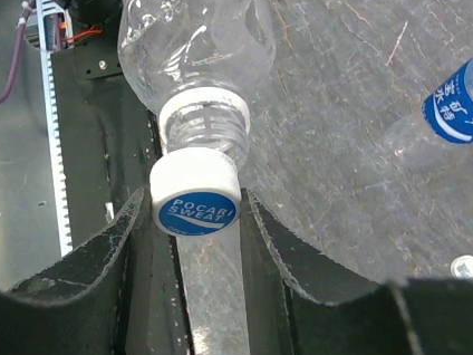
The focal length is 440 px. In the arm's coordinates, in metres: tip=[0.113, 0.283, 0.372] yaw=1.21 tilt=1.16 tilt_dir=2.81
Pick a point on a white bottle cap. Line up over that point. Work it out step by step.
White bottle cap: pixel (195, 185)
Where the gripper would land: (198, 200)
Error right in the picture: about 0.001 m
Error up in the picture: about 0.001 m
Picture right, in the arm's axes = (cos(yaw), sin(yaw)) = (cos(1.21), sin(1.21)) = (0.353, 0.936)
Picture up, in the arm's axes = (-sin(yaw), cos(yaw)) = (-0.936, 0.353)
Move = error right * picture right + error up * picture up = 0.001 * (0.353, 0.936) + 0.001 * (-0.936, 0.353) = (-0.001, 0.001) m
Goal = tip + move = (0.113, 0.283) + (-0.001, 0.001) = (0.112, 0.284) m
Distance to move = sqrt((-0.001)^2 + 0.001^2) = 0.001 m
Lined up before the move (within 0.02 m)? 0.001 < 0.02, so yes
